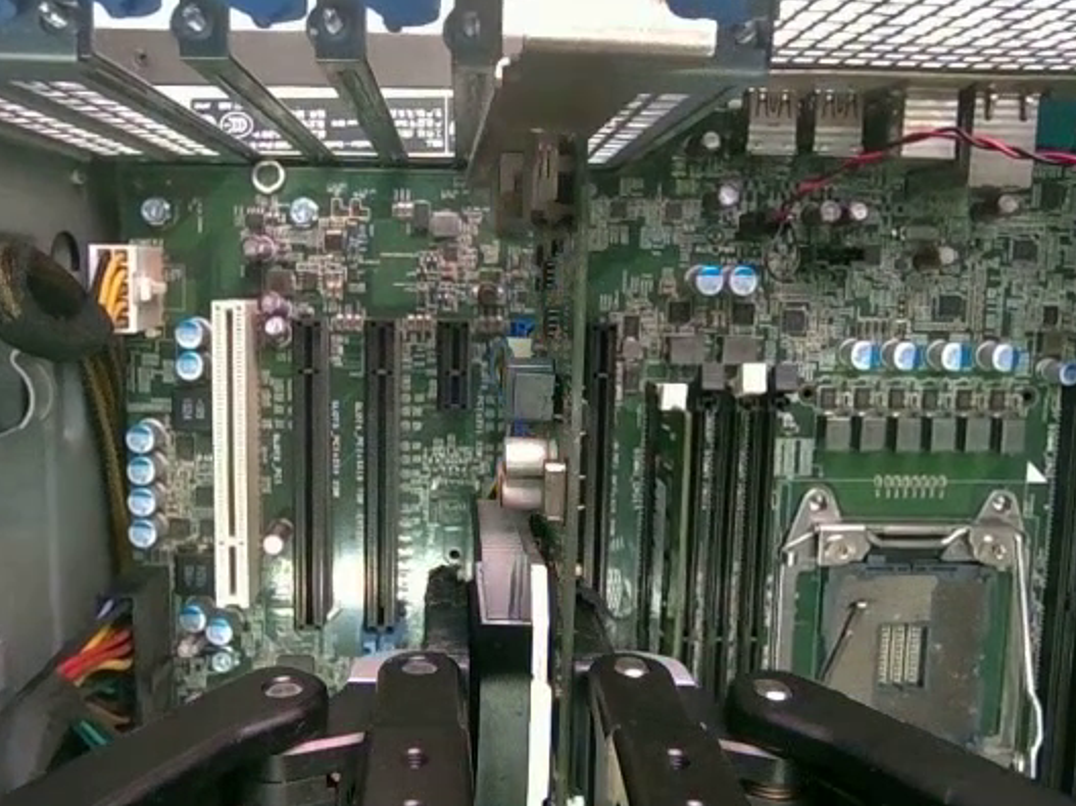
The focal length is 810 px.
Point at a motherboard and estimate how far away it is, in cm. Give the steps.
Pixel: (797, 398)
Edge pixels: (128, 390), (1054, 467)
Size in the image = √((1054 - 128)² + (467 - 390)²) = 929 px
Actual size ≈ 27.5 cm
Distance from the camera = focal length · actual size / size in the image = 810 · 27.5 / 929 = 24.0 cm
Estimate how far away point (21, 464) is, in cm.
19.3
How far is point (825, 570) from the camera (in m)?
0.237
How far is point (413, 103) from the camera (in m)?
0.155
